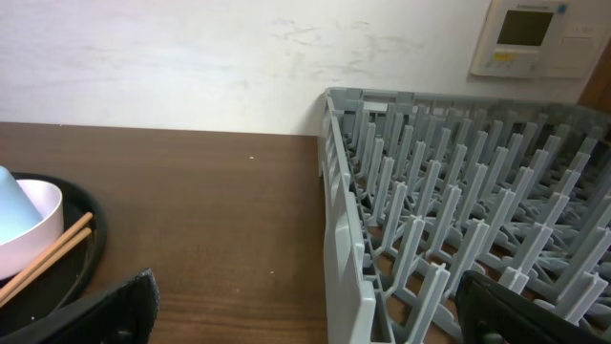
[request] Is the round black tray at (58, 286) located at a straight-line distance of at most 20 cm from the gripper's fingertips?
[reply] No.
[request] So, are my fingers currently right of the light-blue cup at (20, 215)?
[reply] Yes.
